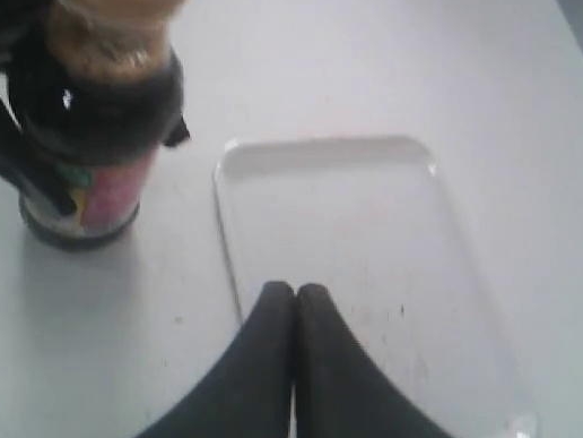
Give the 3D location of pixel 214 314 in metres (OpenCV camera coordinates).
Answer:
(-0.048, 0.059, 0.354)

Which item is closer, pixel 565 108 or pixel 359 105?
pixel 359 105

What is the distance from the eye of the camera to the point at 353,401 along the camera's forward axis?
7.7 cm

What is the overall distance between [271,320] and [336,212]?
316 mm

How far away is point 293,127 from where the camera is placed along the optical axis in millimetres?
429

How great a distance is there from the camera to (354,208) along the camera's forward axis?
41.9 centimetres

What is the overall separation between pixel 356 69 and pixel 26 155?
0.320m

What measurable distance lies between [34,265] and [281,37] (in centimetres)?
26.3

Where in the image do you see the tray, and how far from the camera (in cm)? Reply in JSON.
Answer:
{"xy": [433, 226], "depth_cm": 43.8}

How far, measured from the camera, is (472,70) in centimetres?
52.8

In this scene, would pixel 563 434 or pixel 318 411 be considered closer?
pixel 318 411

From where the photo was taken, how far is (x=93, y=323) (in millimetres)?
329

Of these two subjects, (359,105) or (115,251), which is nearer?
(115,251)

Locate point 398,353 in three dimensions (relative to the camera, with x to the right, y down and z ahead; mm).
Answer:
(72, 91, 386)

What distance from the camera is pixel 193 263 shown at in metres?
0.362

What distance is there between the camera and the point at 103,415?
314mm

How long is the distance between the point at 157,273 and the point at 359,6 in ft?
1.039

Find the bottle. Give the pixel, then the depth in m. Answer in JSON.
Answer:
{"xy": [95, 125], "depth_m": 0.206}

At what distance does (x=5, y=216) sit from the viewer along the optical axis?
335 millimetres
